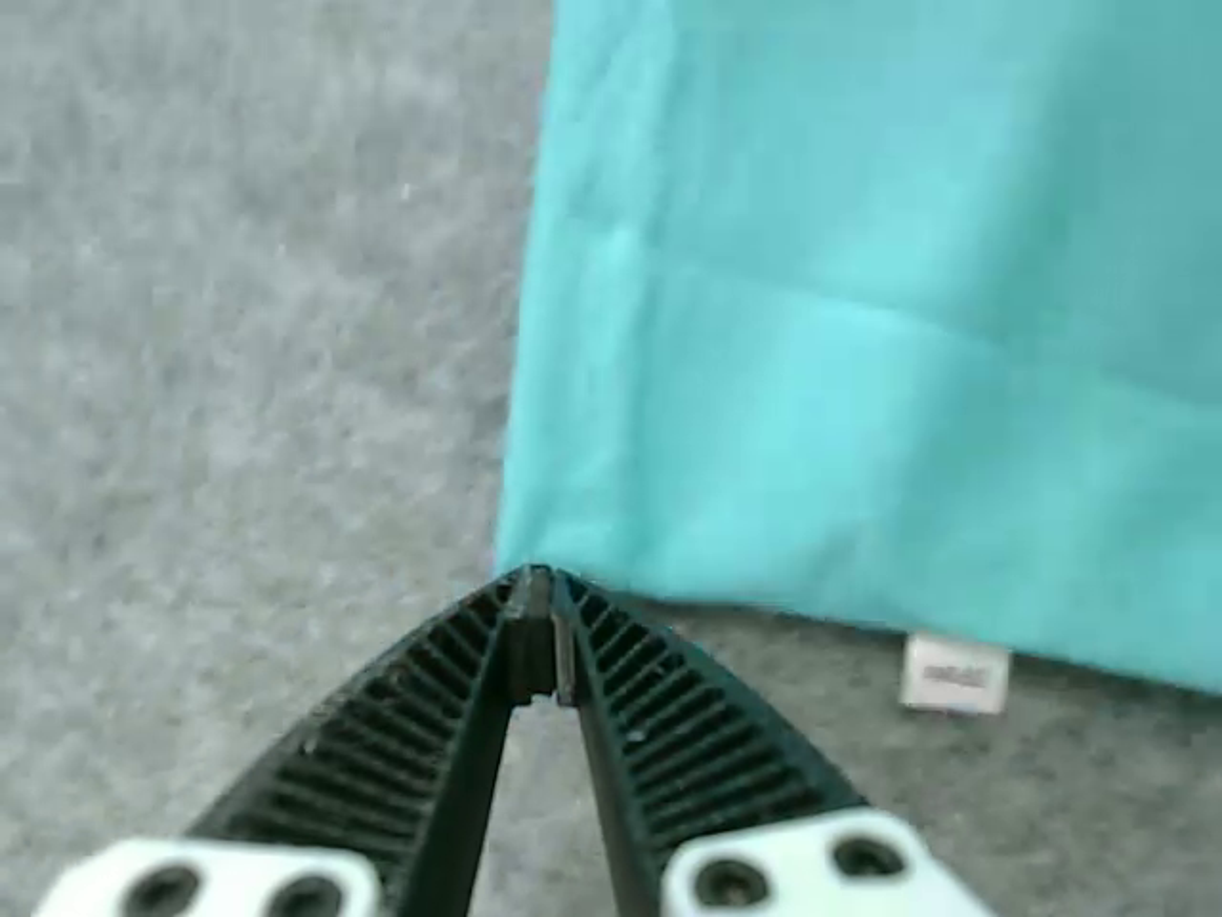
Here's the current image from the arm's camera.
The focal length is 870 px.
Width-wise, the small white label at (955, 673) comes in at 1.5 cm.
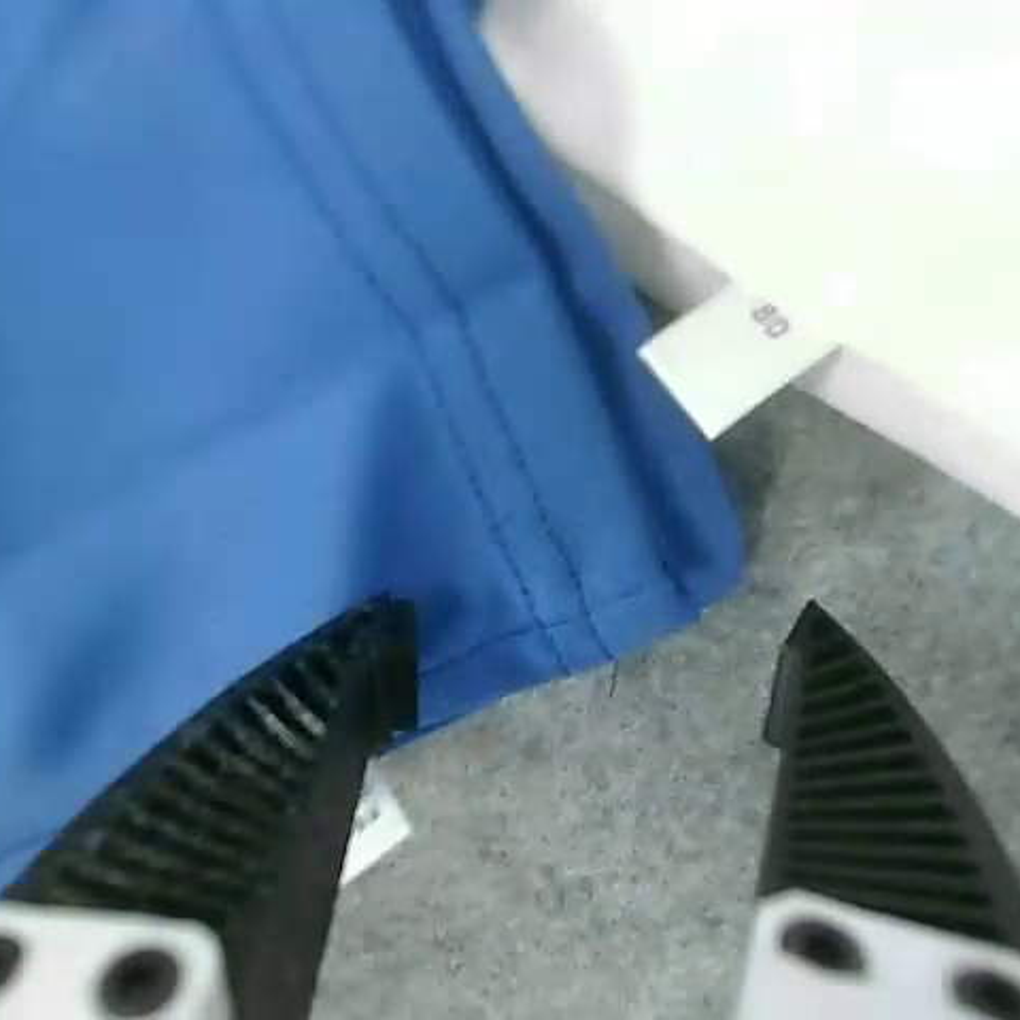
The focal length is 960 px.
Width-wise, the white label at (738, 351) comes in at 1.8 cm.
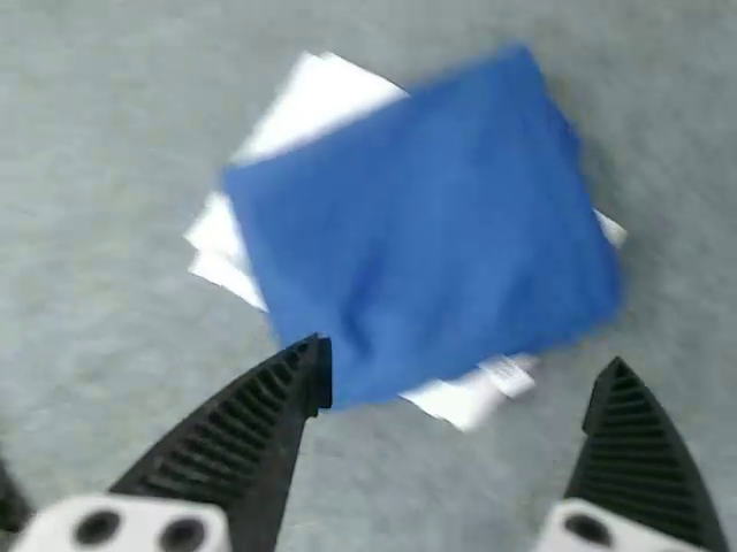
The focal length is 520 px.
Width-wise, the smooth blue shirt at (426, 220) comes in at 16.3 cm.
